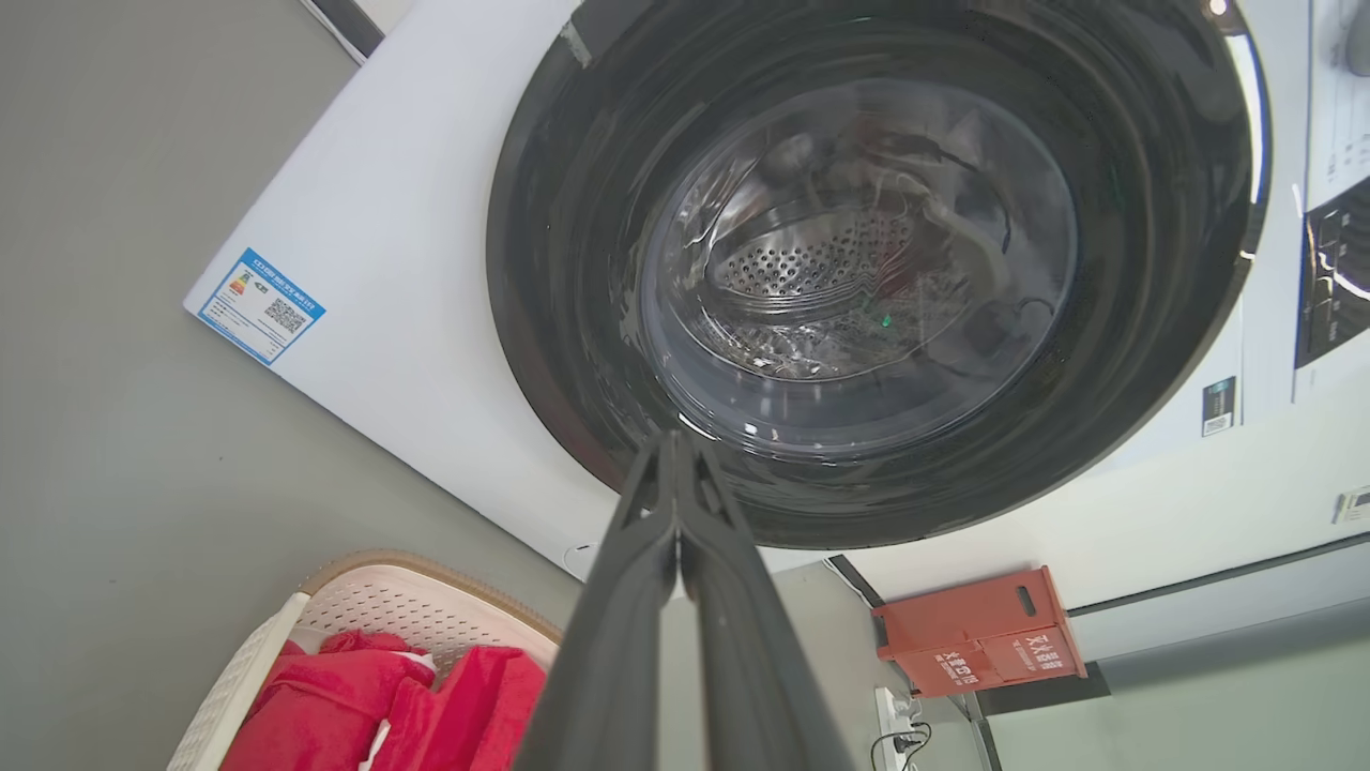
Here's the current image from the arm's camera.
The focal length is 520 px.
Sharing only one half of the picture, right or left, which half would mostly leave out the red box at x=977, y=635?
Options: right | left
left
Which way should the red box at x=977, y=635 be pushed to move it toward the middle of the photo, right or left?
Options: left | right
left
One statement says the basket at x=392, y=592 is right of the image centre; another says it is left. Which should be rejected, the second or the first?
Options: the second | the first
the first
